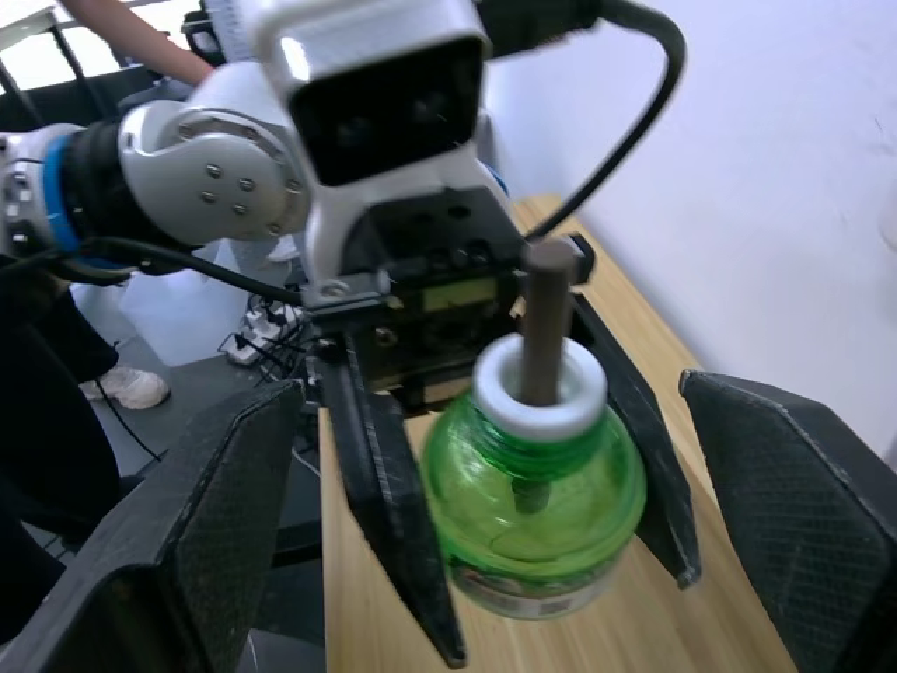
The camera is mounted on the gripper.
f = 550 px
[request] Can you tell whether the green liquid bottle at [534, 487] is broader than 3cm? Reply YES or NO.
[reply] YES.
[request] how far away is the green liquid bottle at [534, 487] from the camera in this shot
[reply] Somewhere near 10.0cm.
